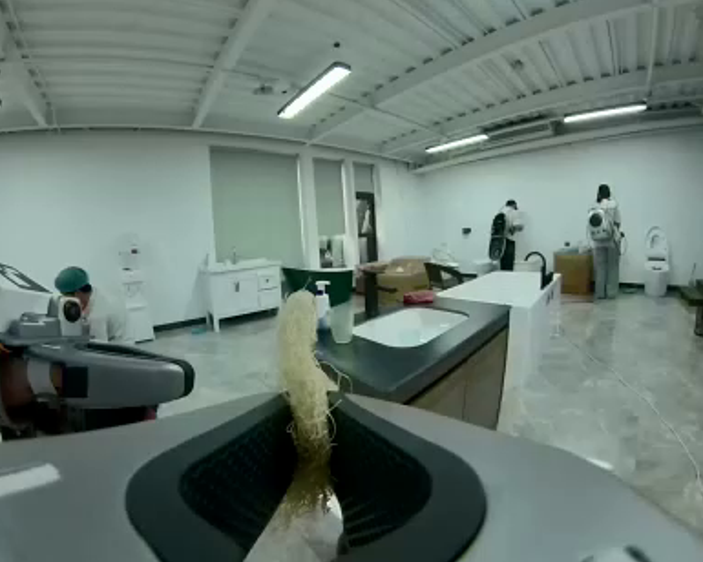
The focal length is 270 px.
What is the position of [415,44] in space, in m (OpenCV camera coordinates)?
(0.683, -2.240, 2.111)

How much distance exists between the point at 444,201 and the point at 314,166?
2.83 m

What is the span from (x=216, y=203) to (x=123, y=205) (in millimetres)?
1262

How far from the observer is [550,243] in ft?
14.31

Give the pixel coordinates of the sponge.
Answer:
[300, 351]

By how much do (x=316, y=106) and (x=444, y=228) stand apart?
3654mm

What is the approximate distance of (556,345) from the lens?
2.28 metres

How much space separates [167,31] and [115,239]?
2418mm

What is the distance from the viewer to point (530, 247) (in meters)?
4.64

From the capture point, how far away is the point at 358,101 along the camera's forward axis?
301.9 cm

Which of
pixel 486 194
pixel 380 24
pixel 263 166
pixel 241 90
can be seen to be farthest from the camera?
pixel 486 194

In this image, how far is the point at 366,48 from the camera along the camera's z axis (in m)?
2.14

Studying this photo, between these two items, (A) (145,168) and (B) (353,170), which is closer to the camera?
(A) (145,168)

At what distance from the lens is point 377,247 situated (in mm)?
5421

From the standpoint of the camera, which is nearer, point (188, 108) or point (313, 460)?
point (313, 460)

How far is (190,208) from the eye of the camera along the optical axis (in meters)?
3.23

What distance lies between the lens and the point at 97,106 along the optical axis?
206.0 centimetres

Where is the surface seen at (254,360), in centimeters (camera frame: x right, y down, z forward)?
(-88.9, 75.7, 244.9)
